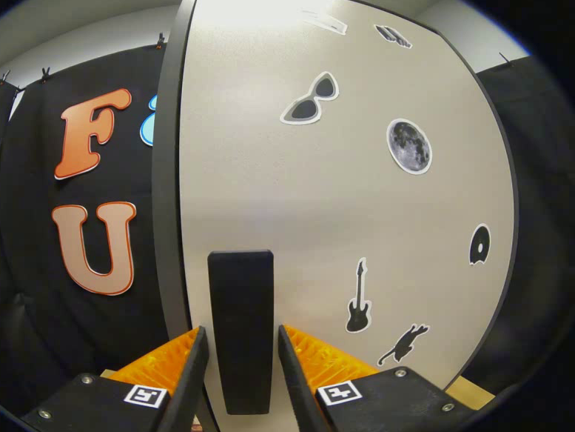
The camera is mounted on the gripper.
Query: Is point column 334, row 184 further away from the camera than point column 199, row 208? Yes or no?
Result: yes
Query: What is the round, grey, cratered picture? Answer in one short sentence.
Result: It is a sticker of the moon.
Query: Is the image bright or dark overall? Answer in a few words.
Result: Fairly bright overall
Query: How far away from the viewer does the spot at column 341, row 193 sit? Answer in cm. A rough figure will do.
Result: 15 centimeters
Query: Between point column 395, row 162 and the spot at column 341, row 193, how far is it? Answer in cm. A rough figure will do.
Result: 6 centimeters
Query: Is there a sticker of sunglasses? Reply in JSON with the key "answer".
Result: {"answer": "yes"}
